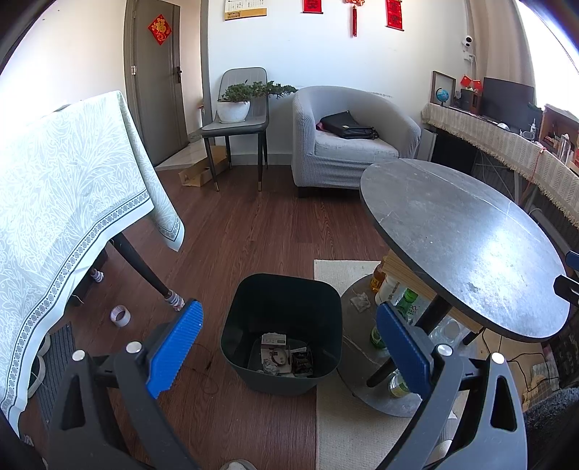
1. Report the depth value at point column 284, row 428.
43.1 cm
2. Say the depth of the plant @ column 235, row 119.
124.4 cm
3. Tell me how far it is between the black trash bin @ column 286, row 300 and the round grey marble table @ column 460, row 235.
41.6 cm
4. is the tape roll @ column 120, row 315 closer than 100 cm to the camera
yes
5. I want to know how far the black trash bin @ column 286, row 300 is from the camera.
53.7 cm
6. For this image, is the camera closer to the round grey marble table @ column 460, row 235 or not, when compared with the grey armchair @ column 347, row 145?
yes
7. The crumpled white scrap @ column 360, row 300 is how far from the camera?
60.9 cm
